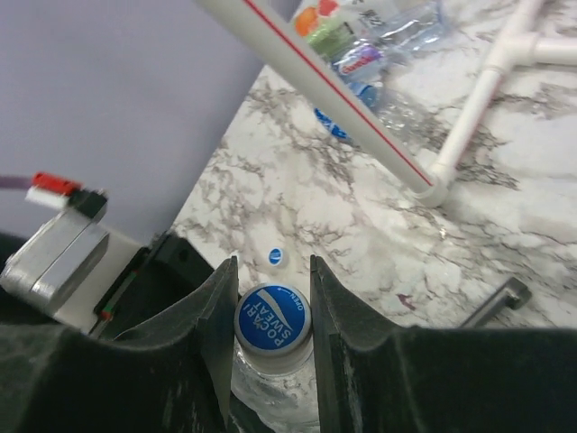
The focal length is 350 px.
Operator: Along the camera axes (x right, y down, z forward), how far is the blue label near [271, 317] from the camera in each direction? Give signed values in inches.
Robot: (-0.3, 1.4, 4.9)
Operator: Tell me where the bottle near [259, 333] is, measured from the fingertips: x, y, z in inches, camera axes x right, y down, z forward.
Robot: (-0.2, 0.8, -1.0)
